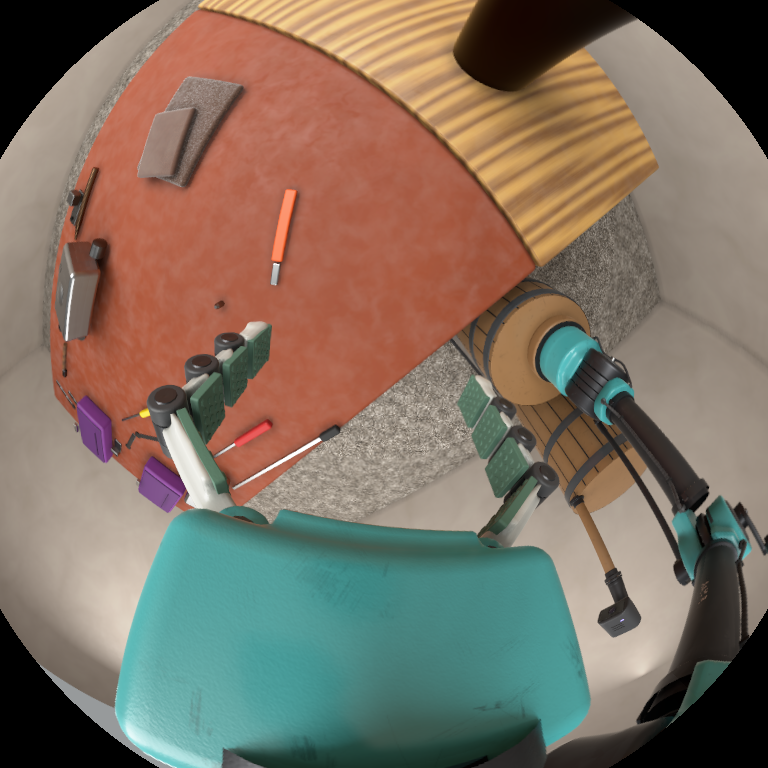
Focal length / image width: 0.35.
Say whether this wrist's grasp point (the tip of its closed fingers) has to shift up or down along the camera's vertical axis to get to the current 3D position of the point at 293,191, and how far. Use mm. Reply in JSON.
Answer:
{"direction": "up", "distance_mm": 377}

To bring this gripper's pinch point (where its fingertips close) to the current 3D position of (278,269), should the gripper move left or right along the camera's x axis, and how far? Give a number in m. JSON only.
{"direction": "left", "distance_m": 0.221}

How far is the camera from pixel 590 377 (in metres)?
0.46

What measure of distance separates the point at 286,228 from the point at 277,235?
0.02 m

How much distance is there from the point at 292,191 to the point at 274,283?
0.21 m

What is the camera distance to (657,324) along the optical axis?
47.13 inches

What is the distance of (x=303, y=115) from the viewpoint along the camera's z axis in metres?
0.34

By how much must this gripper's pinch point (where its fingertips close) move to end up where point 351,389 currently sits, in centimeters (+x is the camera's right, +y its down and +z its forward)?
(-7.7, 2.4, 54.2)

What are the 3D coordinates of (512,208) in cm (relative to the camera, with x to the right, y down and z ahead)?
(27.6, -37.8, 44.5)

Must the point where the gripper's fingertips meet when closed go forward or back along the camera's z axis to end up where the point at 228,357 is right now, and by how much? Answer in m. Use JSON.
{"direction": "back", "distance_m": 0.052}

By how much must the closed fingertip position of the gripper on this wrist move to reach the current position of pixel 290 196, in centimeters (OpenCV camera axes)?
(-18.1, -36.8, 27.7)

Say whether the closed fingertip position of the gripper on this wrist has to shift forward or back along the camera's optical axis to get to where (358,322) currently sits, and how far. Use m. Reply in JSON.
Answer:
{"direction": "forward", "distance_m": 0.447}

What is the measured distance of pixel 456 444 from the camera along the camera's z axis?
6.144 feet

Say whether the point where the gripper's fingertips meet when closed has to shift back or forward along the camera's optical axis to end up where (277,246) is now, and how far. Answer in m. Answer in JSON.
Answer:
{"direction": "forward", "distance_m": 0.332}

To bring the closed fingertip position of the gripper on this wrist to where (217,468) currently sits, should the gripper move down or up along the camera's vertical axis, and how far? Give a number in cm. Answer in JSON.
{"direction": "down", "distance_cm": 3.2}

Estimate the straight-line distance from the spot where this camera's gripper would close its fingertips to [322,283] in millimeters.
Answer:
464

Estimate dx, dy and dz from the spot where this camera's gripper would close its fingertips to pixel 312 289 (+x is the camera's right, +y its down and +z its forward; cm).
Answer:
(-15.0, -19.7, 40.1)

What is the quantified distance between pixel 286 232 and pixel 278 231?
0.059 ft

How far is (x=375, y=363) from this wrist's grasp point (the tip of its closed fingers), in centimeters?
50.5

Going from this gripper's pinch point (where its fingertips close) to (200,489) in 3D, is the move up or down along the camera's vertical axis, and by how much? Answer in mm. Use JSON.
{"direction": "down", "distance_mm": 37}
